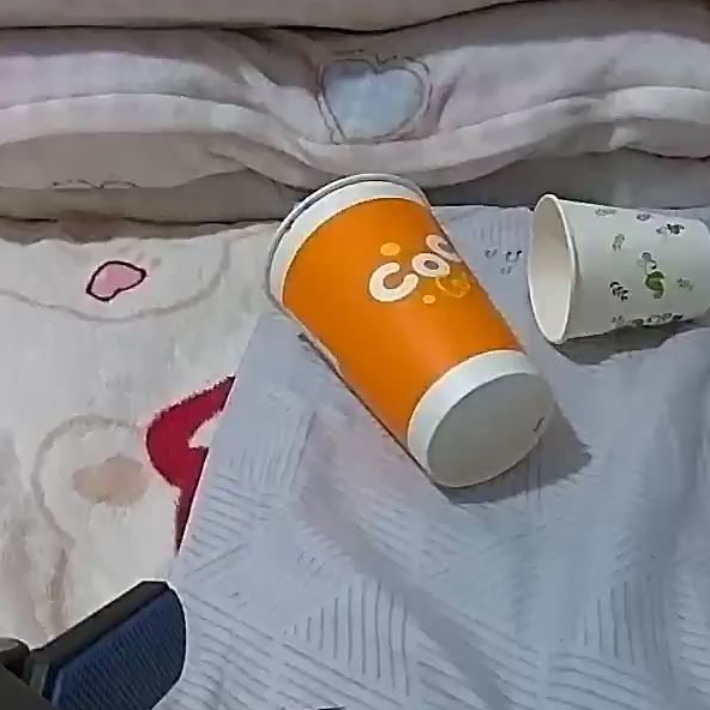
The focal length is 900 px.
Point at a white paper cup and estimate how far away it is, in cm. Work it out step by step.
Pixel: (606, 266)
Opposite edges: (623, 209), (623, 328)
Size in pixels = 328 − 209 = 119 px
Physical size ≈ 5.7 cm
Distance from the camera = focal length × physical size / size in pixels = 900 × 5.7 / 119 = 43.1 cm
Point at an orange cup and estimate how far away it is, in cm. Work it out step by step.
Pixel: (366, 266)
Opposite edges: (347, 385), (472, 277)
Size in pixels = √((472 − 347)² + (385 − 277)²) = 165 px
Physical size ≈ 6.8 cm
Distance from the camera = focal length × physical size / size in pixels = 900 × 6.8 / 165 = 37.1 cm
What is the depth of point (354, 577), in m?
0.314
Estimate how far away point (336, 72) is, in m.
0.514
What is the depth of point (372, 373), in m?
0.356
